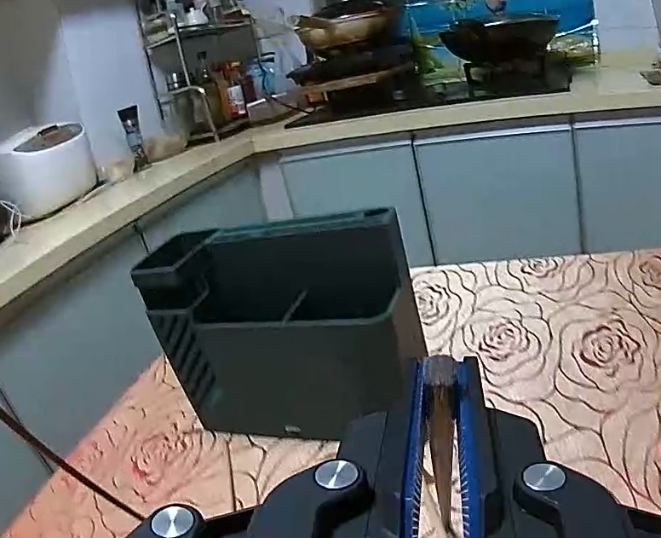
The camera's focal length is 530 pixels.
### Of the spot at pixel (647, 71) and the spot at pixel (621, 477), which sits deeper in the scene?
the spot at pixel (647, 71)

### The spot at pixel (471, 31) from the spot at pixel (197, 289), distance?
approximately 39.8 inches

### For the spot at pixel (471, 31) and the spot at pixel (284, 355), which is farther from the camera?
the spot at pixel (471, 31)

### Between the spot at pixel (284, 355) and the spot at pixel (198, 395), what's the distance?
approximately 4.6 inches

